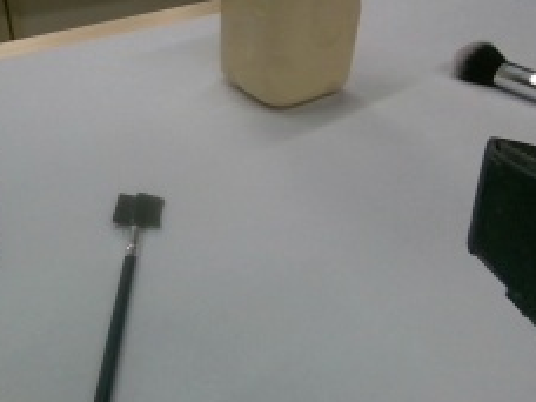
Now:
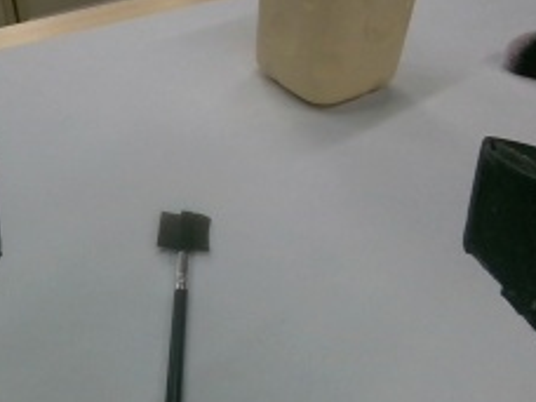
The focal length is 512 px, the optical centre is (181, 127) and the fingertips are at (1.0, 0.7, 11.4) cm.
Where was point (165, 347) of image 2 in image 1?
[111, 305]
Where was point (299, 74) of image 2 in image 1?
[257, 78]
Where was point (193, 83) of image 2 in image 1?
[163, 89]
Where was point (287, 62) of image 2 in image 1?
[247, 68]
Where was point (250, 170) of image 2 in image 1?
[206, 161]
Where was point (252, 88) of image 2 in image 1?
[217, 93]
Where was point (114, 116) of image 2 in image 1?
[87, 116]
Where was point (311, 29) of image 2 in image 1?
[264, 35]
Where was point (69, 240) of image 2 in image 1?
[34, 218]
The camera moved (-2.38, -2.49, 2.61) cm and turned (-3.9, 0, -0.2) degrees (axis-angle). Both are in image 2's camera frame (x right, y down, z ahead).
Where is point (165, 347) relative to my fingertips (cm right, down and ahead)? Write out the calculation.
Match in image 1: (111, 305)
Lens distortion: small
With the camera's turn undone = (111, 305) rotated by (3.9, 0, 0.2) degrees = (112, 267)
Parallax in y = 267 − 347 = -80 px
Pixels from centre = 267 − 127 = 140 px
Depth = (focal length × move down − pixels from centre × move ahead) / parallax = (512 × (-2.49) − 140 × 2.61) / (-80) = (-1274.88 − 365.4) / (-80) = -1640.28 / (-80) = 20.5 cm
Right of the camera = (x − centre x) × depth / focal length = (165 − 181) × 20.5 / 512 = -0.6 cm
Down from the camera = (y − centre y) × depth / focal length = (347 − 127) × 20.5 / 512 = 8.8 cm
From the fingertips = (right, down, depth) − fingertips = (-0.6, 8.8, 20.5) − (1.0, 0.7, 11.4) = (-1.6, 8.1, 9.1) cm
Between the fingers? no
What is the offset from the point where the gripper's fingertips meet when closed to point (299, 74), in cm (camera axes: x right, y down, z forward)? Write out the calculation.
Match in image 1: (257, 78)
Lens distortion: small
With the camera's turn undone = (257, 78) rotated by (3.9, 0, 0.2) degrees = (258, 43)
Parallax in x = 258 − 299 = -41 px
Pixels from centre = 258 − 181 = 77 px
Depth = (focal length × move right − pixels from centre × move ahead) / parallax = (512 × (-2.38) − 77 × 2.61) / (-41) = (-1218.56 − 200.97) / (-41) = -1419.53 / (-41) = 34.6 cm
Right of the camera = (x − centre x) × depth / focal length = (299 − 181) × 34.6 / 512 = 8.0 cm
Down from the camera = (y − centre y) × depth / focal length = (74 − 127) × 34.6 / 512 = -3.6 cm
From the fingertips = (right, down, depth) − fingertips = (8.0, -3.6, 34.6) − (1.0, 0.7, 11.4) = (7.0, -4.3, 23.2) cm
Between the fingers? no
